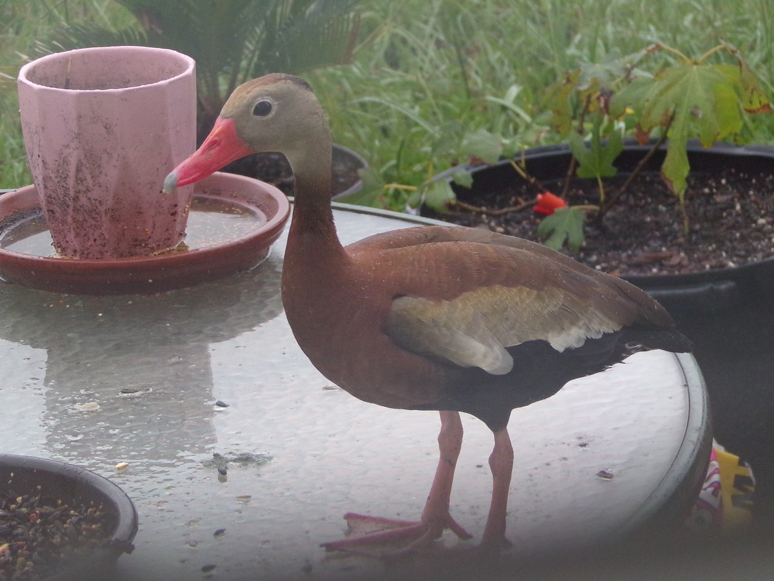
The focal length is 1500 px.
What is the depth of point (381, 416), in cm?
96.6
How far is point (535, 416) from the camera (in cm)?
96.5
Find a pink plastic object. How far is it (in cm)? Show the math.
Pixel: (109, 147)
Edge pixels: (104, 48), (115, 257)
Apparent size = sqrt((115 - 104)**2 + (257 - 48)**2) = 209 px
Physical size ~ 14.4 cm
Depth = focal length * physical size / apparent size = 1500 * 14.4 / 209 = 103.3 cm
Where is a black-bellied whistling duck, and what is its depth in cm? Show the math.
Pixel: (428, 306)
Edge pixels: (211, 132), (548, 396)
Apparent size = sqrt((548 - 211)**2 + (396 - 132)**2) = 428 px
Physical size ~ 25.2 cm
Depth = focal length * physical size / apparent size = 1500 * 25.2 / 428 = 88.3 cm
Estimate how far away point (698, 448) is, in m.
0.89
